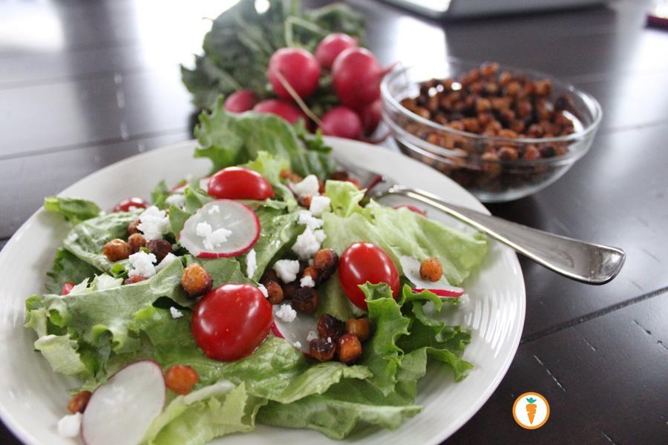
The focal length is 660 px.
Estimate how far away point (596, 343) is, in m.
0.257
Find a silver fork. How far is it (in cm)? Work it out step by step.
Location: (508, 232)
Edges: (337, 161), (617, 272)
Span in pixels = √((617 - 337)² + (272 - 161)²) = 301 px
Real span ≈ 11.9 cm
Depth = focal length · real span / span in pixels = 660 · 11.9 / 301 = 26.1 cm
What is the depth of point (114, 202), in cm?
29.7
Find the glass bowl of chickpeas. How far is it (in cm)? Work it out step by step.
Location: (489, 124)
Edges: (384, 105), (590, 144)
Span in pixels = √((590 - 384)² + (144 - 105)²) = 210 px
Real span ≈ 10.9 cm
Depth = focal length · real span / span in pixels = 660 · 10.9 / 210 = 34.3 cm
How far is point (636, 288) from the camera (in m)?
0.282
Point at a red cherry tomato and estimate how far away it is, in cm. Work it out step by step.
Location: (231, 321)
Edges: (197, 345), (266, 298)
Span in pixels = √((266 - 197)² + (345 - 298)²) = 83 px
Real span ≈ 2.8 cm
Depth = focal length · real span / span in pixels = 660 · 2.8 / 83 = 22.3 cm
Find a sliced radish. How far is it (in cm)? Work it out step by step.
Location: (220, 230)
Edges: (179, 239), (259, 221)
Span in pixels = √((259 - 179)² + (239 - 221)²) = 82 px
Real span ≈ 3.1 cm
Depth = focal length · real span / span in pixels = 660 · 3.1 / 82 = 25.0 cm
